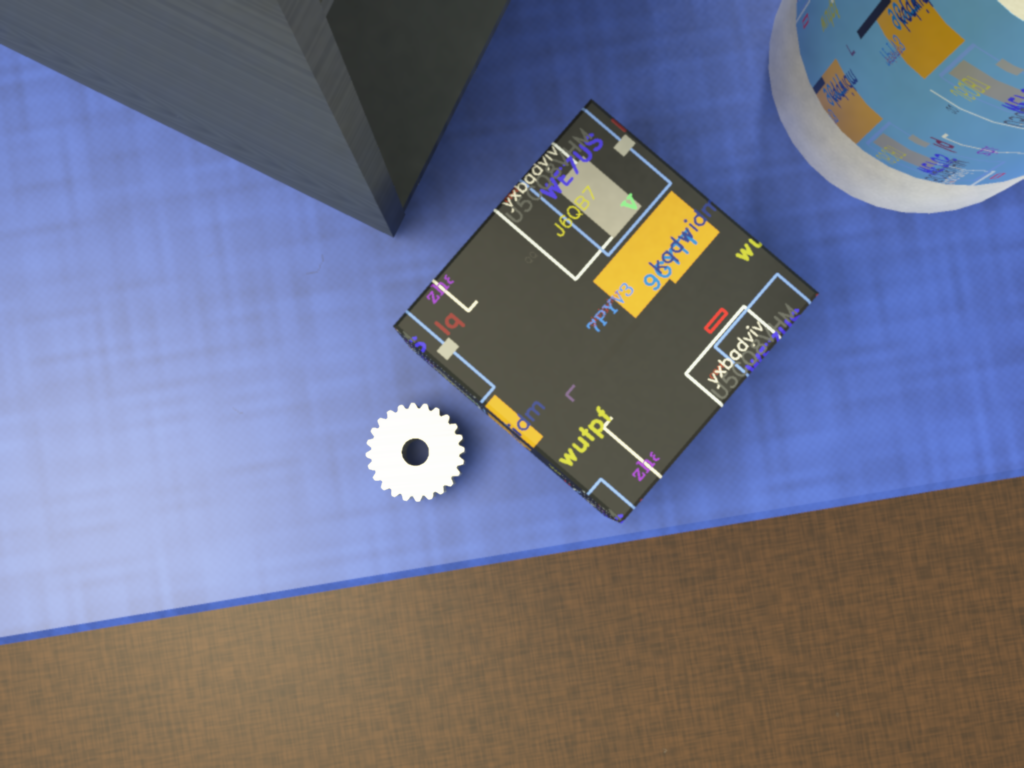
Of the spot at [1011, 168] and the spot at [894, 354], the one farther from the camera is the spot at [894, 354].
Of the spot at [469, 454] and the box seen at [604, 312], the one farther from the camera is the spot at [469, 454].
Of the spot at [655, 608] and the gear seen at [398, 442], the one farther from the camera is the spot at [655, 608].
